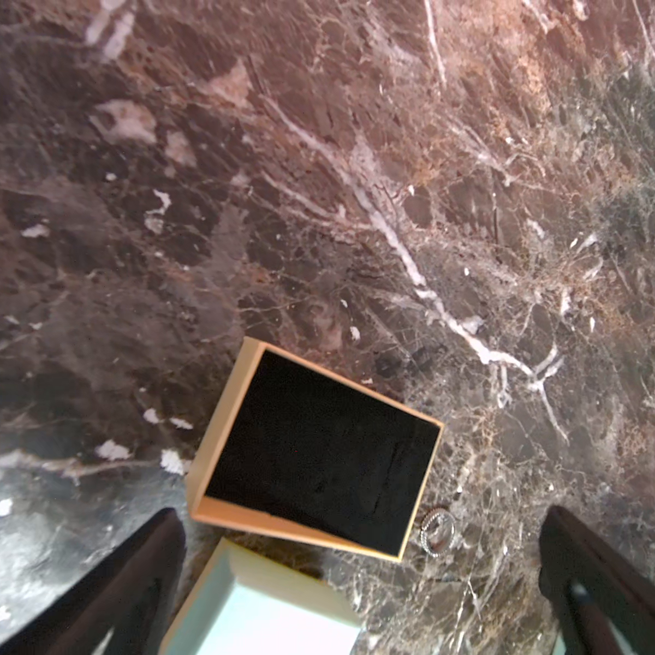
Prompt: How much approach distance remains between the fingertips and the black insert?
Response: 0.028 m

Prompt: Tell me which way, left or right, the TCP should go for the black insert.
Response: left

